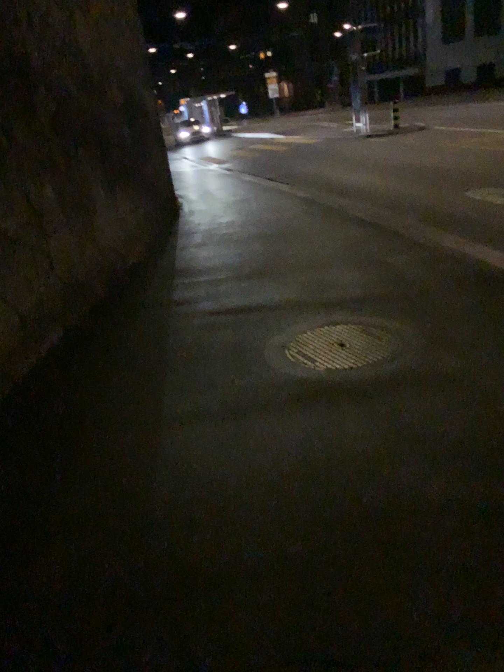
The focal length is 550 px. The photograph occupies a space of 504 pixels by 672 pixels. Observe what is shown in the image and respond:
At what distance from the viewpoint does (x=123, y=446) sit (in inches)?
105

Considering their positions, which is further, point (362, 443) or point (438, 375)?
point (438, 375)

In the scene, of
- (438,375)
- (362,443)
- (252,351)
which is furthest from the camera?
(252,351)

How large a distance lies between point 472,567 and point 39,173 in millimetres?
3861

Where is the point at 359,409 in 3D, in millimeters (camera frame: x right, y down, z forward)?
(545, 405, 2756)

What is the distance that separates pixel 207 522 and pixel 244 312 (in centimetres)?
233

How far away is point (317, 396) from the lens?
2930 mm

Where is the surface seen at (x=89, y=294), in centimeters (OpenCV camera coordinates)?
(-140, -30, 476)

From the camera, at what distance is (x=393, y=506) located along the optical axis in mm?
2053

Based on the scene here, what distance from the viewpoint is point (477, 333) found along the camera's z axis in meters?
3.47

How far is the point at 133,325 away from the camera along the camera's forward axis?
14.0ft

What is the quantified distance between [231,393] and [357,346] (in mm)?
914

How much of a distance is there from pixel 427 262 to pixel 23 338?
342cm

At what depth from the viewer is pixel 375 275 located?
4746 mm

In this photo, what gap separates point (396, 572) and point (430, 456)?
0.66 metres

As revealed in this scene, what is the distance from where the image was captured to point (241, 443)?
2570 millimetres

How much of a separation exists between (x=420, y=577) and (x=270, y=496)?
0.65 m

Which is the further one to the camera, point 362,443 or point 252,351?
point 252,351

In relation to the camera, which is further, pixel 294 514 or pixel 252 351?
pixel 252 351

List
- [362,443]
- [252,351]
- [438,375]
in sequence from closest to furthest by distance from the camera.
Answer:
[362,443], [438,375], [252,351]

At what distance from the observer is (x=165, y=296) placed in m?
4.84

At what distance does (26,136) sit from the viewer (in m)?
4.00

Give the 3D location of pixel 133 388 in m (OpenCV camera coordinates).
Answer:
(-0.69, 0.35, 3.26)
